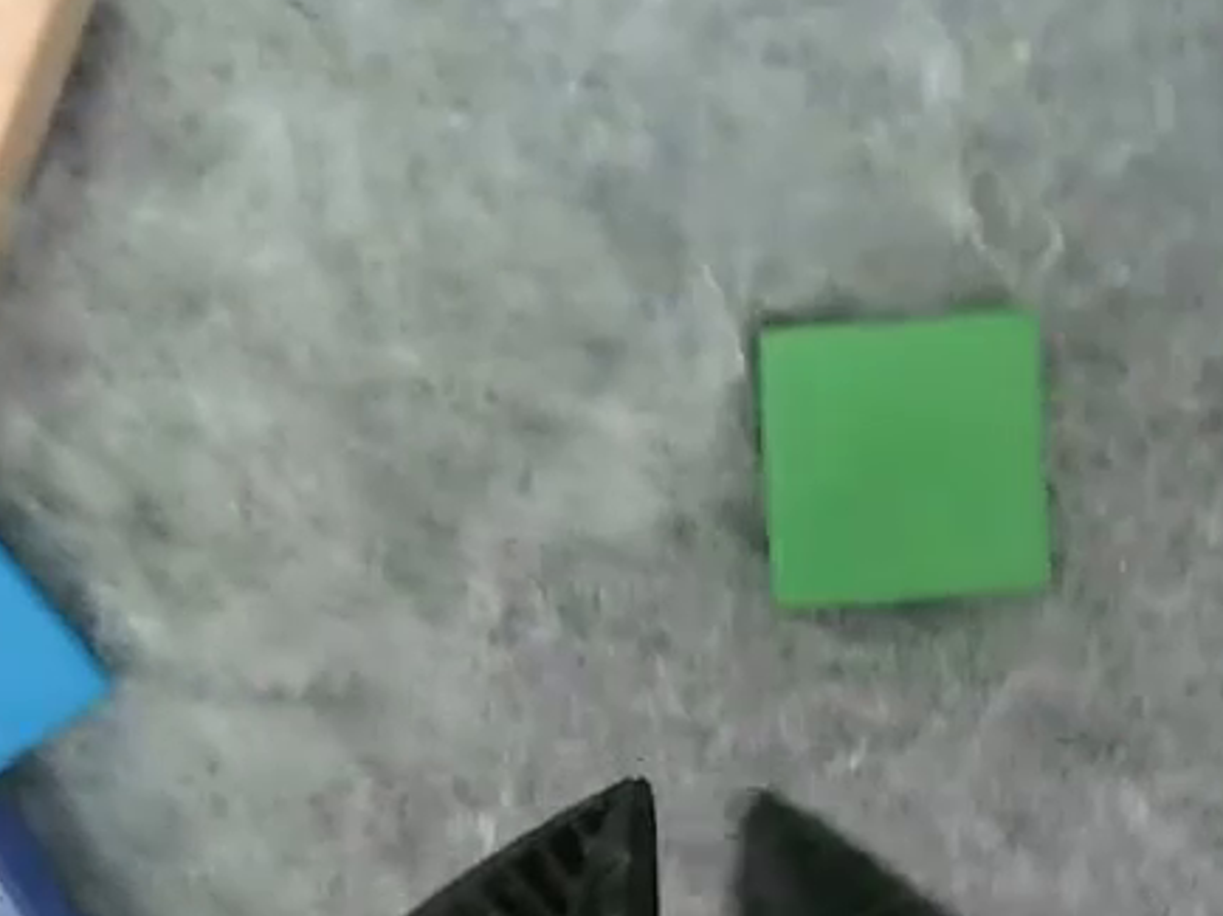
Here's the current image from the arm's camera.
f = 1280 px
the green square grasp width (meters)	0.04
the green square depth estimate (meters)	0.16
